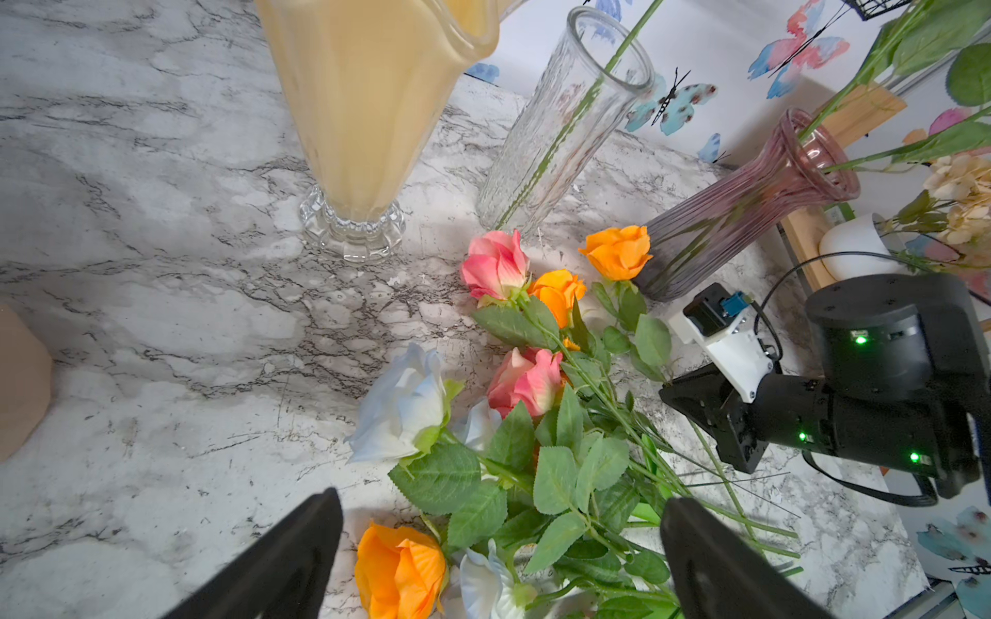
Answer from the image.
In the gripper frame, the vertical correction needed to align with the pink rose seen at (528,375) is 0.069 metres down.
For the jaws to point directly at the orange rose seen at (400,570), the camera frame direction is down.
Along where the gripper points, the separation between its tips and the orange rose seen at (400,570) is 0.062 metres.
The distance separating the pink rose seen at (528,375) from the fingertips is 0.171 metres.
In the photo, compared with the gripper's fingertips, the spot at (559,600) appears lower.
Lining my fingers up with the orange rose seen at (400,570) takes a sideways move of 0.061 metres left.
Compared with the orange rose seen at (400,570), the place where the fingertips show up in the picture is higher.
